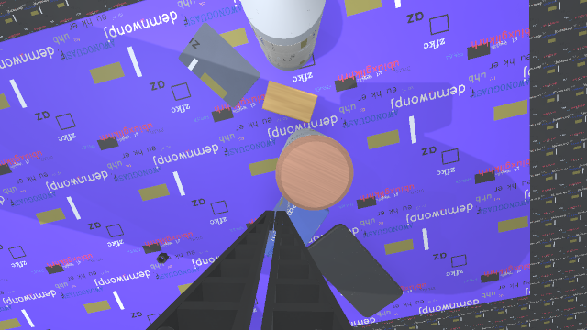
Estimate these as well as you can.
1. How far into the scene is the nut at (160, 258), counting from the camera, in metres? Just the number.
0.301
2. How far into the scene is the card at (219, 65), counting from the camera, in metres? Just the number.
0.247
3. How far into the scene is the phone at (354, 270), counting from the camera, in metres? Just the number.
0.294
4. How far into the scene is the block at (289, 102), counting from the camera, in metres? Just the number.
0.212
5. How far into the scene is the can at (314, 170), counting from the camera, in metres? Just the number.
0.135
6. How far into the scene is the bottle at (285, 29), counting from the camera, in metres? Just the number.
0.145
